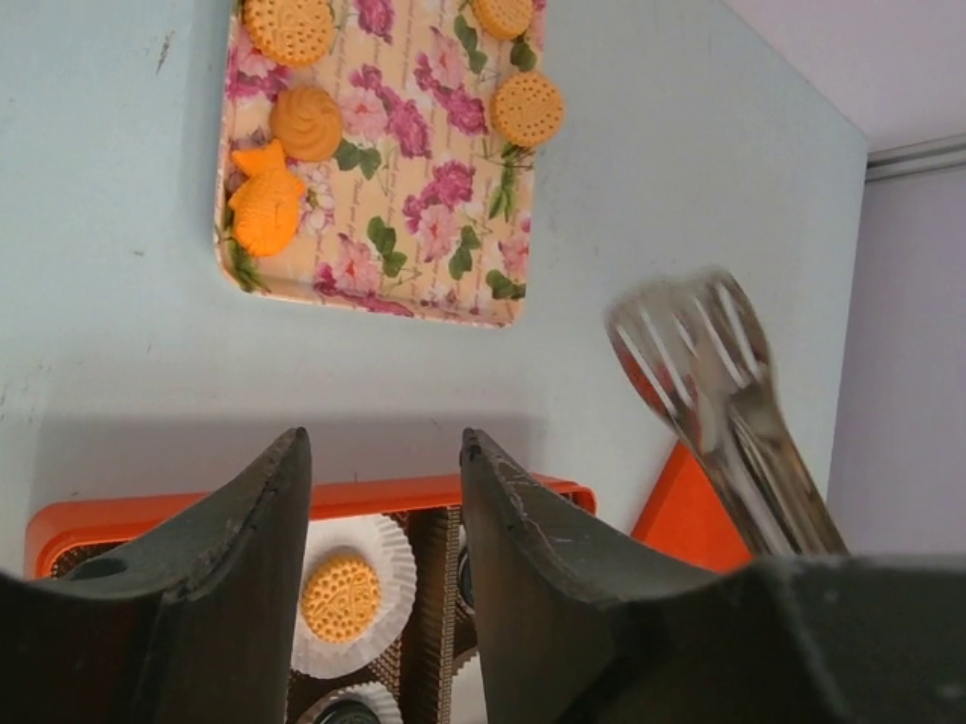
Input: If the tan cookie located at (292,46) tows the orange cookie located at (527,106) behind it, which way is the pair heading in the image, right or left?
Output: left
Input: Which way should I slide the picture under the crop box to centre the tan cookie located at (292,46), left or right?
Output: right
